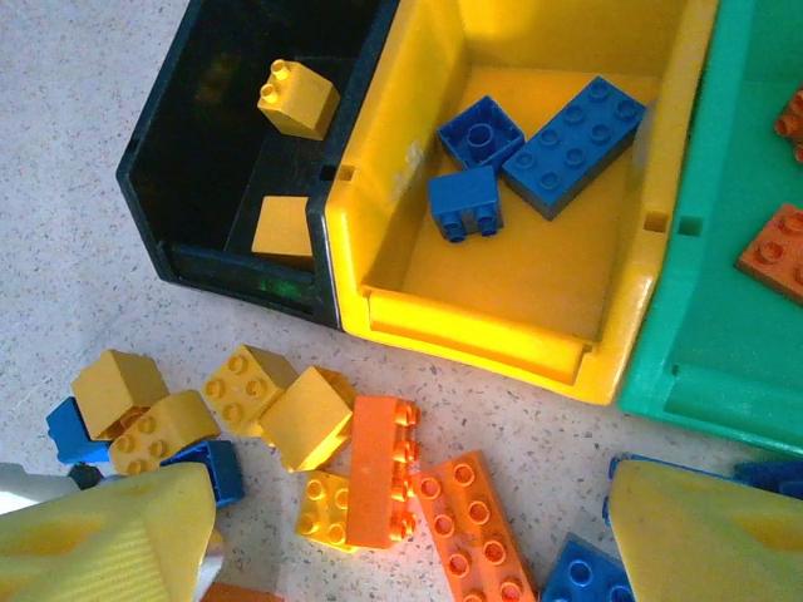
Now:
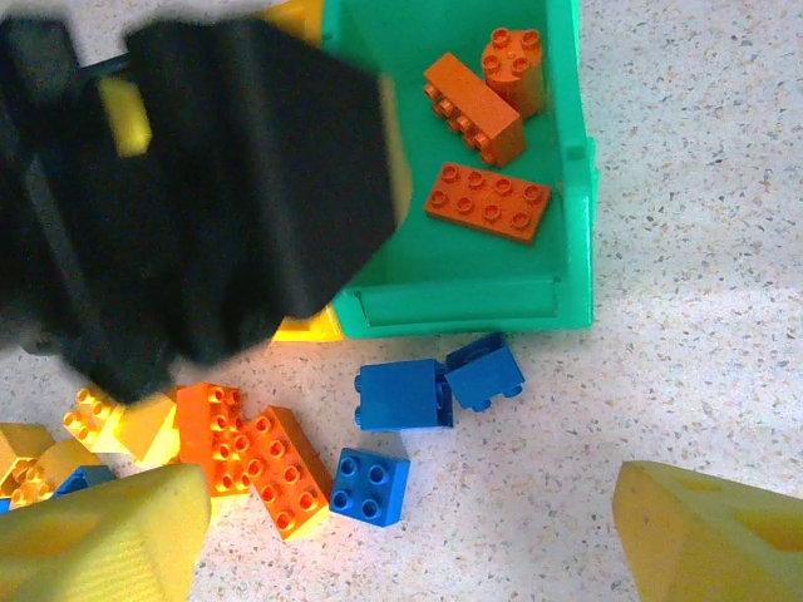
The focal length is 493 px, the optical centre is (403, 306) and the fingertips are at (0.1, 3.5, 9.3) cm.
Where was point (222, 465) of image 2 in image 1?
[399, 507]
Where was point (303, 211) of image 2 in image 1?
out of view
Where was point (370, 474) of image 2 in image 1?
[611, 594]
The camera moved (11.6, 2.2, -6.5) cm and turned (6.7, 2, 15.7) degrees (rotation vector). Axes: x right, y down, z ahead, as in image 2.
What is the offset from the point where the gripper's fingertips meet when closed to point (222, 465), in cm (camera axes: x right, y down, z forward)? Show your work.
Same point in image 1: (399, 507)
Lens distortion: small
Without the rotation = (399, 507) rotated by (-6.7, -2, -15.7) degrees = (447, 572)
Shift in x = 447 − 222 = 225 px
Pixels from centre = 447 − 403 = 44 px
Depth = (focal length × move right − pixels from centre × move ahead) / shift = (493 × 11.6 − 44 × (-6.5)) / 225 = (5718.8 − (-286)) / 225 = 6004.8 / 225 = 26.7 cm
Right of the camera = (x − centre x) × depth / focal length = (222 − 403) × 26.7 / 493 = -9.8 cm
Down from the camera = (y − centre y) × depth / focal length = (465 − 306) × 26.7 / 493 = 8.6 cm
Offset = (right, down, depth) − fingertips = (-9.8, 8.6, 26.7) − (0.1, 3.5, 9.3) = (-9.9, 5.1, 17.4) cm
If I closed now, would that point be between the fingertips? no
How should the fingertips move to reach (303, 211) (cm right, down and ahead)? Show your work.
Same point in image 1: out of view, so can't triangulate
Depth by eye ≈ 9.4 cm
Right of the camera = (x − centre x) × depth / focal length = (303 − 403) × 9.4 / 493 = -1.9 cm
Down from the camera = (y − centre y) × depth / focal length = (211 − 306) × 9.4 / 493 = -1.8 cm
Offset = (right, down, depth) − fingertips = (-1.9, -1.8, 9.4) − (0.1, 3.5, 9.3) = (-2.0, -5.3, 0.1) cm
If I closed now, would that point be between the fingertips? no
